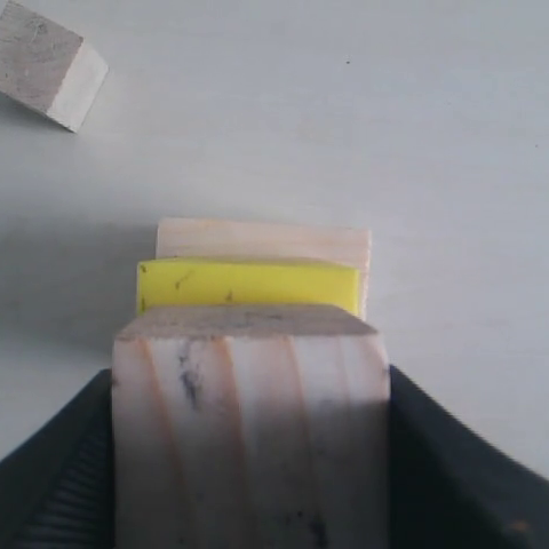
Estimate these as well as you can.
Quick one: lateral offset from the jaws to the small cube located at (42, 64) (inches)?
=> Left by 3 in
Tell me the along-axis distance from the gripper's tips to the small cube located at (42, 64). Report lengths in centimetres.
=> 16 cm
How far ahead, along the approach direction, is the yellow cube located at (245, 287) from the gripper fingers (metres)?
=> 0.04 m
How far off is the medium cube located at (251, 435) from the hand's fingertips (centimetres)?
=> 2 cm
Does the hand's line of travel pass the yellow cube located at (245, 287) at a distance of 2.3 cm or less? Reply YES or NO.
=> YES
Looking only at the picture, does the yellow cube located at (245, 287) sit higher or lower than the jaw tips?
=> Higher
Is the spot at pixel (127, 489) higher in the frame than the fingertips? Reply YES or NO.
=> NO
